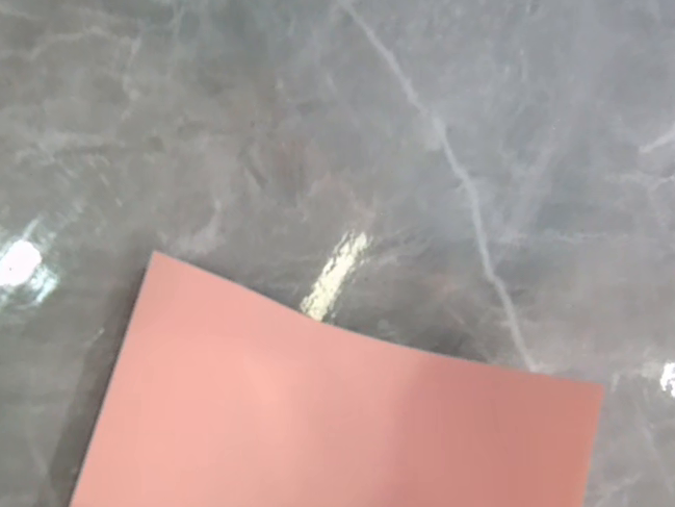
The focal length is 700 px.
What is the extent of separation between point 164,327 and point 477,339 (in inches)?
2.53

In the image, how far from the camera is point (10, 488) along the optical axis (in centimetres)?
9.7

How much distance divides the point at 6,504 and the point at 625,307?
0.132 m

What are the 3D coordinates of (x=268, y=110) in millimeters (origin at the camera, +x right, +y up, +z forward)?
(-14, 24, 132)

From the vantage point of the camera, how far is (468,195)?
14.9 centimetres

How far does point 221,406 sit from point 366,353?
27mm

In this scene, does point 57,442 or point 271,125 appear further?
point 271,125

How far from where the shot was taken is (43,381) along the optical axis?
0.338 ft

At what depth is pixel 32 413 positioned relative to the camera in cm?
10.1

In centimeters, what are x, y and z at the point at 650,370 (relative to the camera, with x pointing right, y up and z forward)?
(6.7, -2.5, 16.1)

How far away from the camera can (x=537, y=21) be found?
0.167 metres

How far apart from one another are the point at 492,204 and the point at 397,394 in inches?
1.93

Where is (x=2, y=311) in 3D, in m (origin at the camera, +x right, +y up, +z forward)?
(-0.052, -0.009, 0.103)

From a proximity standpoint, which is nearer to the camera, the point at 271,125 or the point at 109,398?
the point at 109,398

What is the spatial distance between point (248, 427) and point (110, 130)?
52mm

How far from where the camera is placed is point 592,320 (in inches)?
6.18

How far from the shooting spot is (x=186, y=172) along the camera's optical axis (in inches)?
4.80

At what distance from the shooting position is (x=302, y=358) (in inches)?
4.63

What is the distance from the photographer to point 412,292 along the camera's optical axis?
0.138 metres
